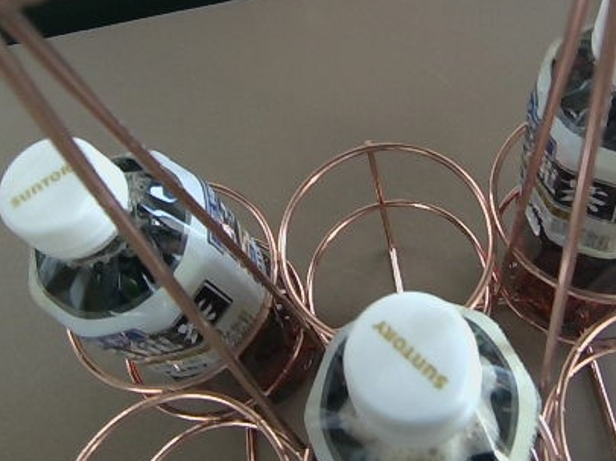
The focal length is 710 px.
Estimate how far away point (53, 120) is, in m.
0.111
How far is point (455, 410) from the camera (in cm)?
15.0
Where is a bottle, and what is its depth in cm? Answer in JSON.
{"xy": [422, 400], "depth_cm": 15.0}
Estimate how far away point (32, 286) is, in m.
0.219
